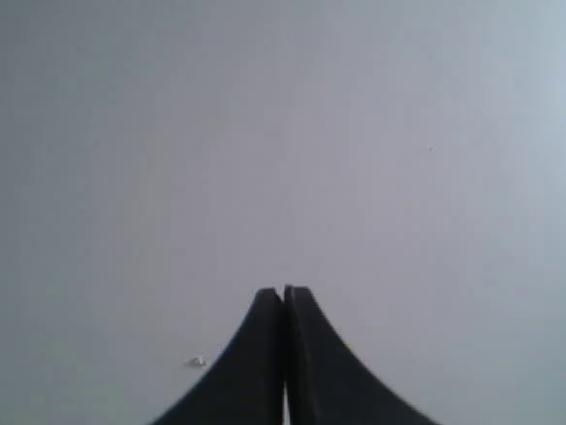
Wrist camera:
depth at the spot at pixel <492, 136> - 72.5 centimetres
nearest pick (the spot at pixel <323, 245>, the spot at pixel <75, 197>) - the spot at pixel <75, 197>
the spot at pixel <396, 71> / the spot at pixel <75, 197> distance - 46.0 centimetres
lens-to-spot at pixel <282, 27> distance - 61.9 centimetres
the spot at pixel <18, 240> depth from viewpoint - 59.7 centimetres
measured distance the spot at pixel <345, 205> to the spot at pixel <492, 136> - 24.7 centimetres
measured depth of the spot at pixel <396, 71> - 67.0 centimetres
Distance (the spot at pixel <18, 240>, the spot at pixel <323, 245>) - 40.3 centimetres
